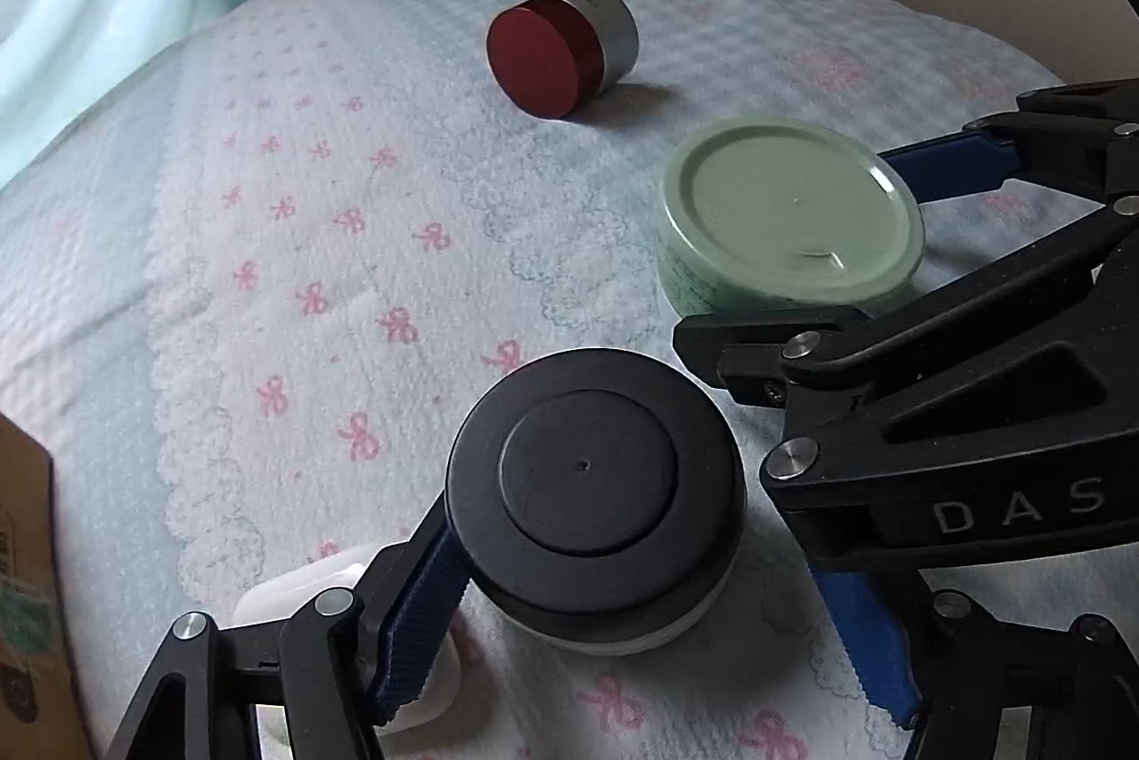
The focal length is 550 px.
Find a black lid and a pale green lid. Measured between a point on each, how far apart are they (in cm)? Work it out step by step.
Black lid: at (593, 498), depth ≈ 8.2 cm
Pale green lid: at (780, 213), depth ≈ 12.4 cm
Offset in the image plane ≈ 6.8 cm
Depth offset = 12.4 - 8.2 = 4.2 cm
Total distance = √(offset in the image plane² + depth offset²) = √(6.8² + 4.2²) = 8.0 cm
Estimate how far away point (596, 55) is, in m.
0.188
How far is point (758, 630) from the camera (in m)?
0.108
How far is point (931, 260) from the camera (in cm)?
16.2
